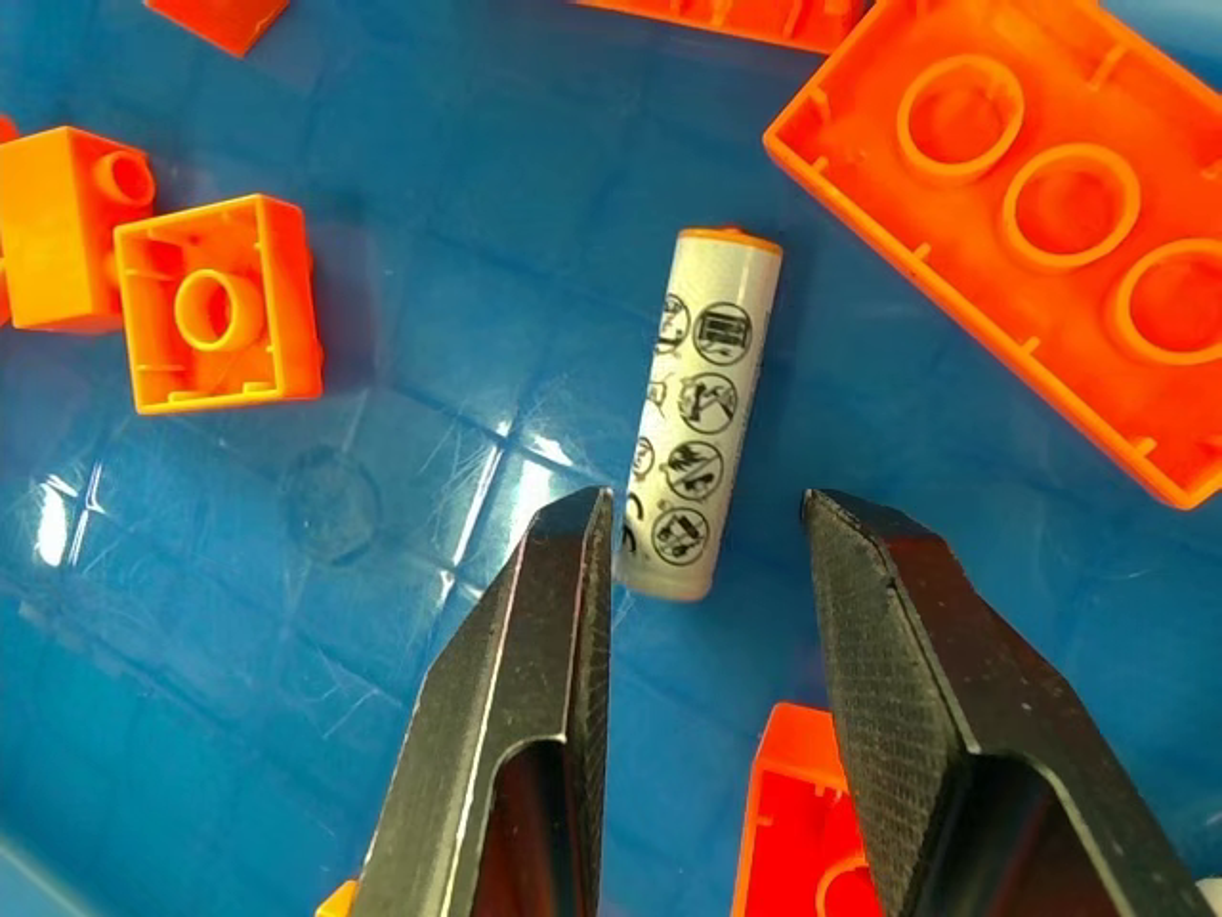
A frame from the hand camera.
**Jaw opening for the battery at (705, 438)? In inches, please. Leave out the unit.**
0.6

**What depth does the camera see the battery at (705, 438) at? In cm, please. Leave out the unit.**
10.2

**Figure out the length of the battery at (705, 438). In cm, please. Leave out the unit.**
5.0

